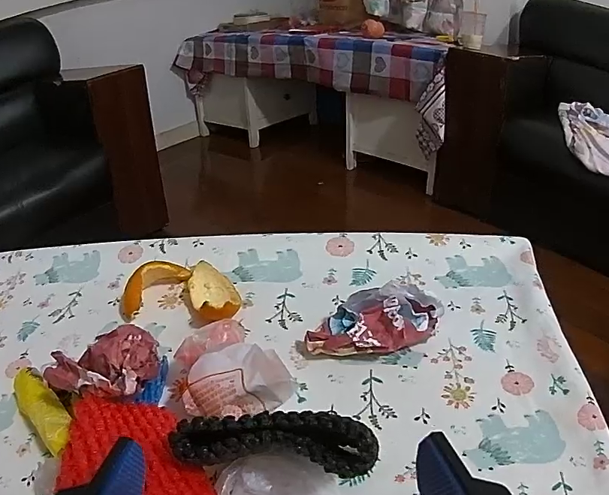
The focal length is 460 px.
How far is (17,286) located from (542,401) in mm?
436

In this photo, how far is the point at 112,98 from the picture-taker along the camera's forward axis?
3.697ft

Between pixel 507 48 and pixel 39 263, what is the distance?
164.2 centimetres

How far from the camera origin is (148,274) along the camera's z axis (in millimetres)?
341

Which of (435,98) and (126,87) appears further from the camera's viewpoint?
(435,98)

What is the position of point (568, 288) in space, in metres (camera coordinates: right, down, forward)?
(0.739, 0.086, 1.139)

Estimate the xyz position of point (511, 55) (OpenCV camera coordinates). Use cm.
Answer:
(64.4, -62.7, 126.9)

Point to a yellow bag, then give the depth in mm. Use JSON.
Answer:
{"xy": [39, 409], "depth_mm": 219}

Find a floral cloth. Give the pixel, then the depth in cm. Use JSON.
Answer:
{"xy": [512, 383], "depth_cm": 26.6}

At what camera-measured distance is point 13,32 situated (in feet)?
4.235

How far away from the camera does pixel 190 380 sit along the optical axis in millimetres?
235

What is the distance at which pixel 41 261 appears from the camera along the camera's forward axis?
1.288ft

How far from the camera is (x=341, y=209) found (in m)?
1.542

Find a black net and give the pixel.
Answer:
(279, 439)

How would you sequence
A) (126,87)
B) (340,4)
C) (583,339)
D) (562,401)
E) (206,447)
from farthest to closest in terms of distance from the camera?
(340,4) > (126,87) > (583,339) > (562,401) > (206,447)

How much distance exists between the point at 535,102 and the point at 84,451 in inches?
65.39

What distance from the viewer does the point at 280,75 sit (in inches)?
69.23

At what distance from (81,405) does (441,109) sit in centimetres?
137.4

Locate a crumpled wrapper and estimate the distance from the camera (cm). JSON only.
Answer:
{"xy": [377, 323], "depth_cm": 28.6}

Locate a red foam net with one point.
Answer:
(144, 473)

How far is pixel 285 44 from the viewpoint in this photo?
1670 millimetres

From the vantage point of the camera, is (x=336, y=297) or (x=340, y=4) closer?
(x=336, y=297)
